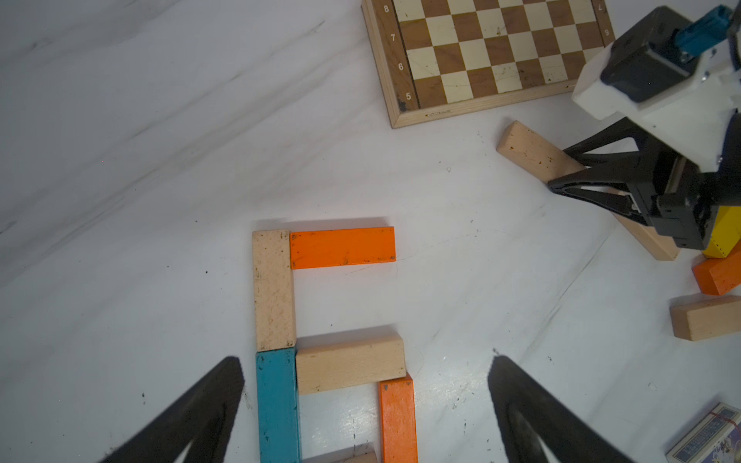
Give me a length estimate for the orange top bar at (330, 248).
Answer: 8.8 centimetres
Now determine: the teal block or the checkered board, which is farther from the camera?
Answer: the checkered board
